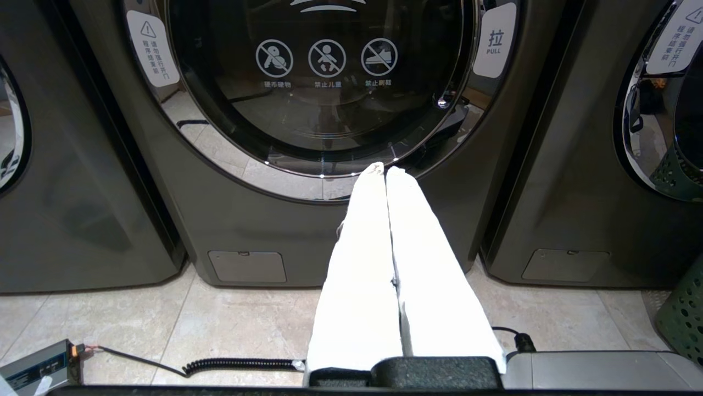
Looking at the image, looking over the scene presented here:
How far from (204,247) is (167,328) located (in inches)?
8.30

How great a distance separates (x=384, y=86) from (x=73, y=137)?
0.52 metres

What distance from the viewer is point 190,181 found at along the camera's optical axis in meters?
0.64

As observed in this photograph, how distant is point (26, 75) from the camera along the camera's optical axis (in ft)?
1.73

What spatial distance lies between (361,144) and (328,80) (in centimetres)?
12.7

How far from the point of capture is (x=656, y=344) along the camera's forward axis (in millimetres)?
772

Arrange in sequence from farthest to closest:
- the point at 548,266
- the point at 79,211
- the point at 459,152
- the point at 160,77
the point at 548,266
the point at 79,211
the point at 459,152
the point at 160,77

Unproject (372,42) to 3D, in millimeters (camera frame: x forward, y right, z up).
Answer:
(505, 28, 224)

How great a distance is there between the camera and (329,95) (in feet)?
1.81

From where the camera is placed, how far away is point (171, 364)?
743mm

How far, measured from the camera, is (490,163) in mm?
657

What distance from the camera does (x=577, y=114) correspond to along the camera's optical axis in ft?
1.91

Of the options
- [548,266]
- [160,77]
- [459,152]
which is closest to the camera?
[160,77]

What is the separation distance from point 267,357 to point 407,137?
534mm

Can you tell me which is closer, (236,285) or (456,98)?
(456,98)

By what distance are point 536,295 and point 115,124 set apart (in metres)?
0.96

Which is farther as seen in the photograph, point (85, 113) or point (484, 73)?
point (85, 113)

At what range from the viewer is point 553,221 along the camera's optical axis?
0.73 metres

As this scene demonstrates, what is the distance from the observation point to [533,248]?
0.78 m

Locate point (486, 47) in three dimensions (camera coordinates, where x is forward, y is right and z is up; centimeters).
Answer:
(51.0, 19.1, 21.9)

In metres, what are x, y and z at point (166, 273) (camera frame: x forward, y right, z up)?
(0.862, -0.444, -0.172)

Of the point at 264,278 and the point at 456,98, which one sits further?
the point at 264,278

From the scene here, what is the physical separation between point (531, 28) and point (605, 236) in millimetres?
482
